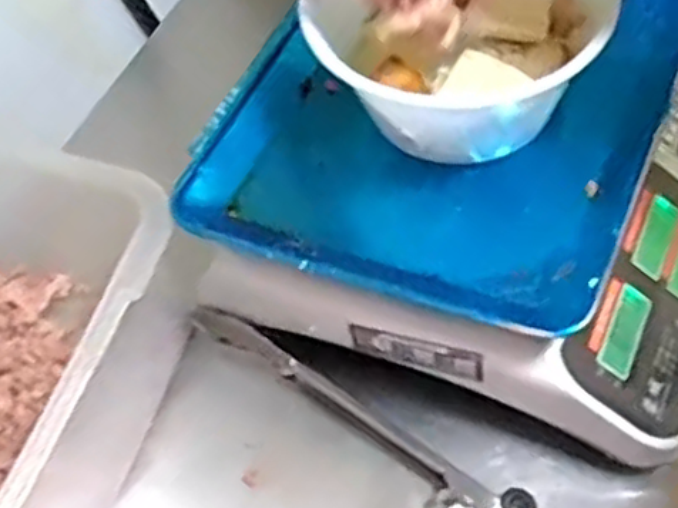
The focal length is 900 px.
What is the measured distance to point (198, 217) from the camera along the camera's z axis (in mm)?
502

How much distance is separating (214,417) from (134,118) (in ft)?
1.410

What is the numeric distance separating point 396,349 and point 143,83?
0.510 m

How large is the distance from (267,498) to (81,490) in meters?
0.109

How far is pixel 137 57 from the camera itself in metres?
0.905

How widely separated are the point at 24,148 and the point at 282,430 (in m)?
0.219

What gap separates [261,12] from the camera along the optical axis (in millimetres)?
933

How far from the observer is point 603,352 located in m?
0.478

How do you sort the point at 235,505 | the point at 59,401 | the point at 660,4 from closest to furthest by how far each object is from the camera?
the point at 59,401 → the point at 235,505 → the point at 660,4

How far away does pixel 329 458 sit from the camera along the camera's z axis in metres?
0.534

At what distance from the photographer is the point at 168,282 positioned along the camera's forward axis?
0.583m

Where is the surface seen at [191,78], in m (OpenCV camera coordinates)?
(-0.144, -0.173, 0.929)

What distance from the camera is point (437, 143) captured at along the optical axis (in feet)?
1.659

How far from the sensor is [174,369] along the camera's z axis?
23.26 inches

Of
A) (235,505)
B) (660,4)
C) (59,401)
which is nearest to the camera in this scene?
(59,401)

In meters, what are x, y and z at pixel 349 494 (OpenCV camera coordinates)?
(0.006, 0.141, 0.521)

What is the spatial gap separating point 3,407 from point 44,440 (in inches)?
4.34

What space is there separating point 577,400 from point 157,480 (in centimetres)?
25.9

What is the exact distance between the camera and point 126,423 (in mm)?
565

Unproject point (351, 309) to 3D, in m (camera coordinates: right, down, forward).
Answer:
(0.007, 0.031, 0.502)

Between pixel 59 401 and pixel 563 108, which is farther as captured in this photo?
pixel 563 108

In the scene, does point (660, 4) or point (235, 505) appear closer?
point (235, 505)
